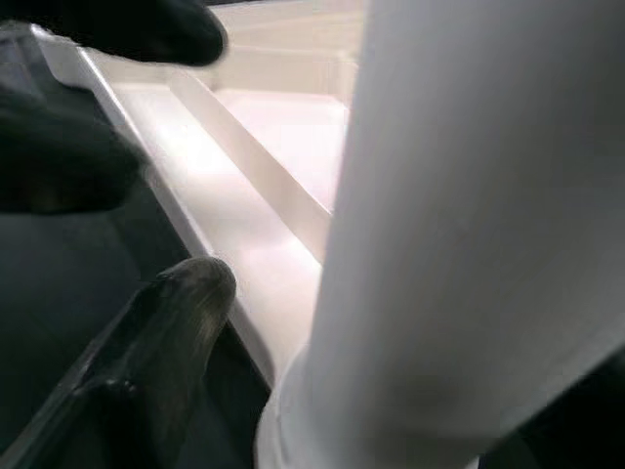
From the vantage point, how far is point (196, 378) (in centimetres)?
6.7

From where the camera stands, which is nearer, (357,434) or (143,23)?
(357,434)

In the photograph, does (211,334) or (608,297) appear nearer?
(608,297)

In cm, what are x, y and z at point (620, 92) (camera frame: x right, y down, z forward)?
(2.9, -1.3, 3.7)

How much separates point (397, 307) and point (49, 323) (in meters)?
0.131

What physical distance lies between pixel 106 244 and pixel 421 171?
0.155 meters

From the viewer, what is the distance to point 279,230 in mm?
170

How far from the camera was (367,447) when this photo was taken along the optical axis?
65 millimetres

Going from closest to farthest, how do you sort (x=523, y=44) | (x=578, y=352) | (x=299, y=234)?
(x=523, y=44) → (x=578, y=352) → (x=299, y=234)

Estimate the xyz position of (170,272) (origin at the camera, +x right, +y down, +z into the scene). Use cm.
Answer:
(-3.0, 0.9, 8.3)

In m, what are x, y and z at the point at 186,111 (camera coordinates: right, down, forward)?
(-0.077, -0.071, 0.238)

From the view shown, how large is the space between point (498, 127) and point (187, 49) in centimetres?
10.2

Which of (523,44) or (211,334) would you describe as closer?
(523,44)

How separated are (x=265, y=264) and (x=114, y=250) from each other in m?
0.065

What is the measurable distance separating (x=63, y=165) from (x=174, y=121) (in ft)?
0.559

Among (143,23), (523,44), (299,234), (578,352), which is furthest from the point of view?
(299,234)

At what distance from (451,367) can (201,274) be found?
5.3 centimetres

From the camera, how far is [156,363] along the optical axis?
60mm

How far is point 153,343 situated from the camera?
0.062m

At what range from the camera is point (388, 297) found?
0.199 feet

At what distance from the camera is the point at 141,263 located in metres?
0.162

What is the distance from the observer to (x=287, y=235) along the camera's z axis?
0.168 metres

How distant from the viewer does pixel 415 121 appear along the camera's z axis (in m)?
0.049
